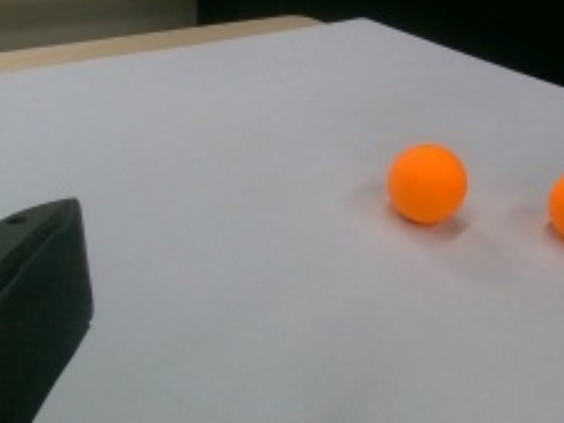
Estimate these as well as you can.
Q: If I'm looking through this camera, how far away is pixel 28,98?
Options: 34.3 cm | 68.8 cm | 48.6 cm
A: 34.3 cm
Q: Give me the range from the camera to pixel 277,118.
Options: 58.3 cm | 92.6 cm | 36.7 cm | 147.1 cm
A: 36.7 cm
Q: depth of pixel 135,192
Options: 3.1 cm | 13.2 cm | 27.2 cm | 6.4 cm
A: 27.2 cm
Q: Guess how far pixel 351,369 is from the lens.
Options: 19.7 cm | 10.0 cm | 38.7 cm
A: 19.7 cm
Q: Which is farther away in this picture, pixel 336,143 or pixel 421,359?
Options: pixel 336,143 | pixel 421,359
A: pixel 336,143
Q: Tell me the distance from the viewpoint to pixel 85,364.
Options: 33.8 cm | 5.6 cm | 10.2 cm | 18.6 cm
A: 18.6 cm
Q: Quick check: how far is pixel 351,369 from pixel 135,192?
Options: 6.7 cm | 14.1 cm | 3.2 cm | 29.7 cm
A: 14.1 cm
